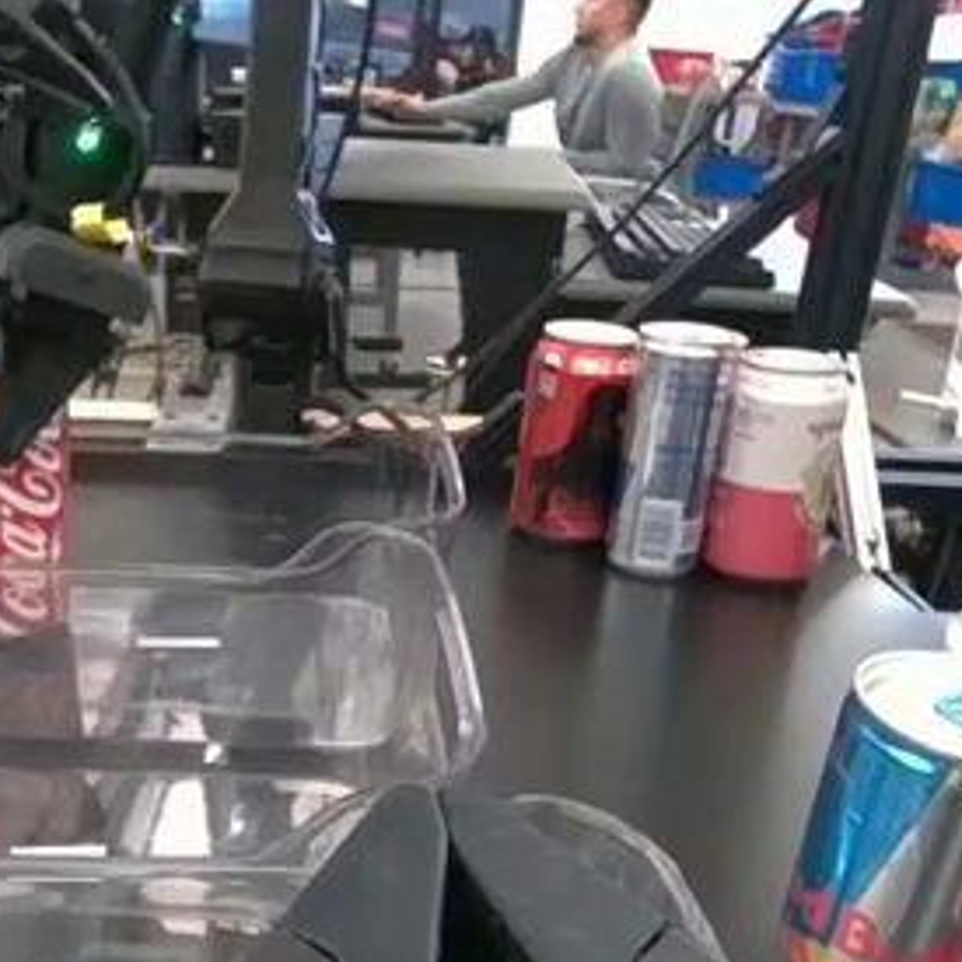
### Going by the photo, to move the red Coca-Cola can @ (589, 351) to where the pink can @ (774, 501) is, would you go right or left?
Right.

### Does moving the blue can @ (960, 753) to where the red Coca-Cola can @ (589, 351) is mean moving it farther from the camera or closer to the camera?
Farther.

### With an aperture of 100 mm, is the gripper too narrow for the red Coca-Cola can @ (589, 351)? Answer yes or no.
No.

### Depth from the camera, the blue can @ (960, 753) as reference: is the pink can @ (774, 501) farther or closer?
Farther.

